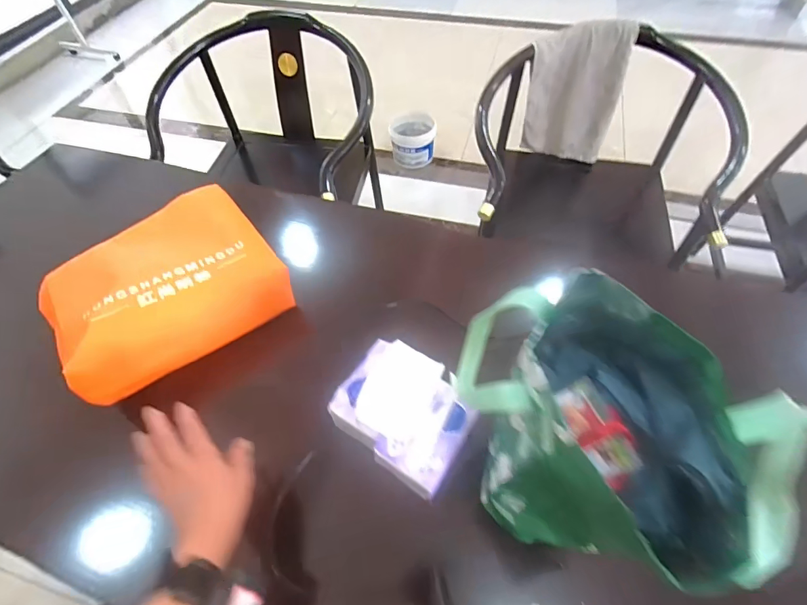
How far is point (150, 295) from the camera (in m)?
0.616
